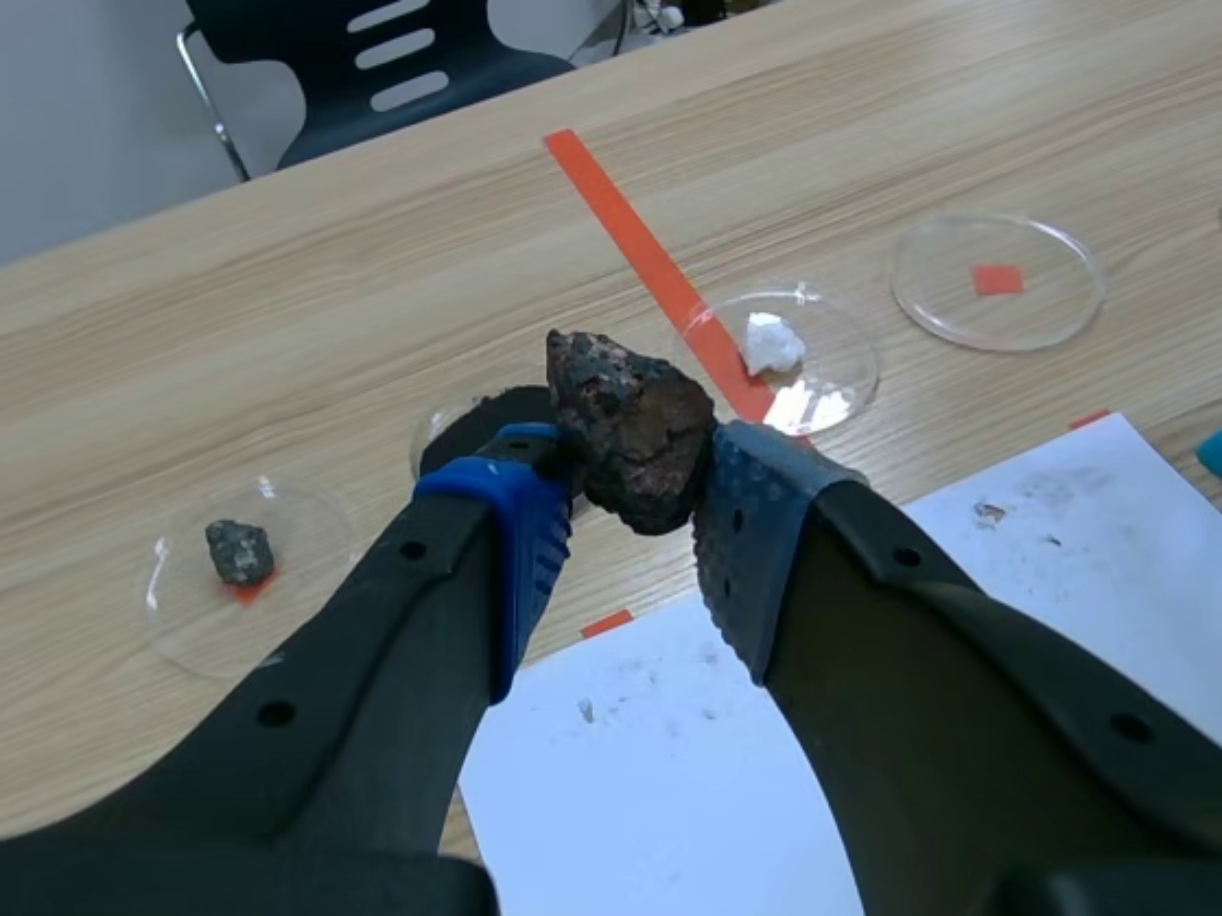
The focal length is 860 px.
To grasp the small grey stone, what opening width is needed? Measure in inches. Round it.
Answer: 1 in
